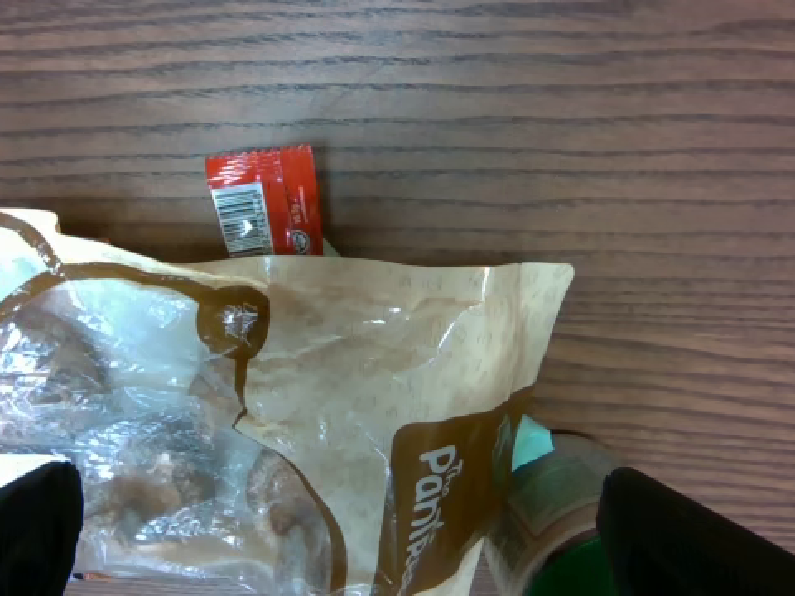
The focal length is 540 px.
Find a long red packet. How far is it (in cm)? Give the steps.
Location: (262, 181)
Opposite edges: (217, 211), (316, 199)
Span in pixels = √((316 - 217)² + (211 - 199)²) = 100 px
Real span ≈ 3.1 cm
Distance from the camera = focal length × real span / span in pixels = 540 × 3.1 / 100 = 16.7 cm
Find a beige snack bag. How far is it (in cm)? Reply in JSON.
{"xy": [277, 398], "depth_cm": 15.4}
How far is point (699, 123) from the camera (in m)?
0.190
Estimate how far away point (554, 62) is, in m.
0.184
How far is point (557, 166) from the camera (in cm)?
19.3
